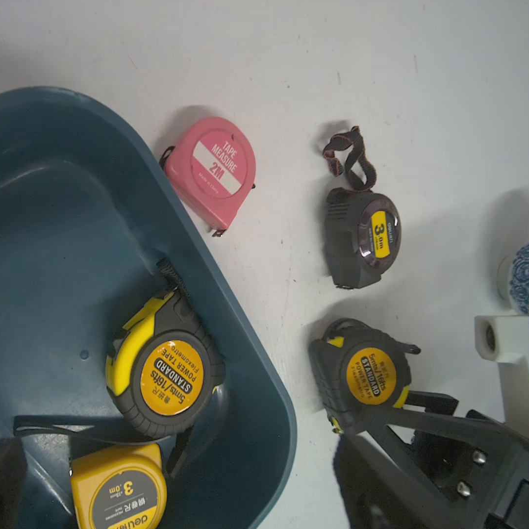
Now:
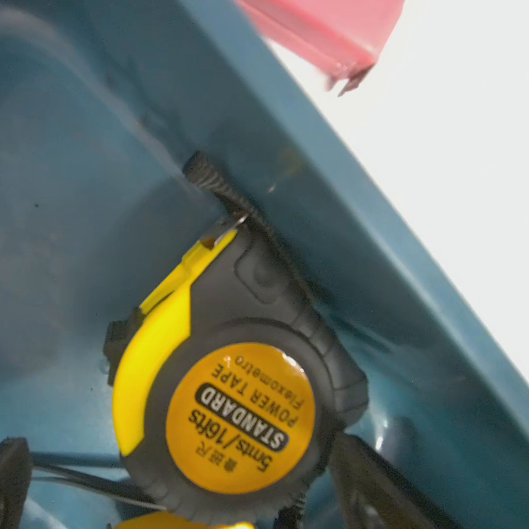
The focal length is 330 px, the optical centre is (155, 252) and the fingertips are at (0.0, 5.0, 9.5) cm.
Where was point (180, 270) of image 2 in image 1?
[144, 310]
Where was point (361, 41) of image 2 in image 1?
[222, 220]
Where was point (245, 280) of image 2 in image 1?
[177, 313]
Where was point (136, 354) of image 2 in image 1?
[129, 343]
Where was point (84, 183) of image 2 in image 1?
[96, 258]
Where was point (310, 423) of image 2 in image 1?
[201, 380]
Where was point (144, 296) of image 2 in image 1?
[124, 323]
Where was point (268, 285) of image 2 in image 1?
[186, 315]
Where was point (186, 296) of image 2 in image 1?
[152, 318]
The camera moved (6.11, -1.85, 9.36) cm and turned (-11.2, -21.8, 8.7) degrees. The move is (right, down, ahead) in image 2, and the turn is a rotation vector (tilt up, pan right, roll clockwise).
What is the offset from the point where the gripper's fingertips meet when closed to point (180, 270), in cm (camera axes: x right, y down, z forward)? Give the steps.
In image 1: (144, 310)
Lens distortion: small
With the camera's turn undone = (144, 310) rotated by (11.2, 21.8, -8.7) degrees = (278, 237)
Shift in x = 278 - 180 = 98 px
Pixels from centre = 278 - 155 = 123 px
Depth = (focal length * move right - pixels from centre * move ahead) / shift = (330 * 6.11 - 123 * 9.36) / 98 = (2016.3 - 1151.28) / 98 = 865.02 / 98 = 8.8 cm
Right of the camera = (x - centre x) * depth / focal length = (180 - 155) * 8.8 / 330 = 0.7 cm
Down from the camera = (y - centre y) * depth / focal length = (270 - 252) * 8.8 / 330 = 0.5 cm
Offset = (right, down, depth) - fingertips = (0.7, 0.5, 8.8) - (0.0, 5.0, 9.5) = (0.7, -4.5, -0.7) cm
Is that point where the fingertips would close? no
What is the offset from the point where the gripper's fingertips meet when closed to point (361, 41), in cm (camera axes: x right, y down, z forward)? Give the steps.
In image 1: (222, 220)
Lens distortion: small, but non-square pixels can throw off triangulation
Depth by eye: about 9.1 cm
Right of the camera: about 5.7 cm
Down from the camera: about -5.5 cm
Offset = (right, down, depth) - fingertips = (5.7, -5.5, 9.1) - (0.0, 5.0, 9.5) = (5.7, -10.5, -0.4) cm
Is that point where the fingertips would close? no
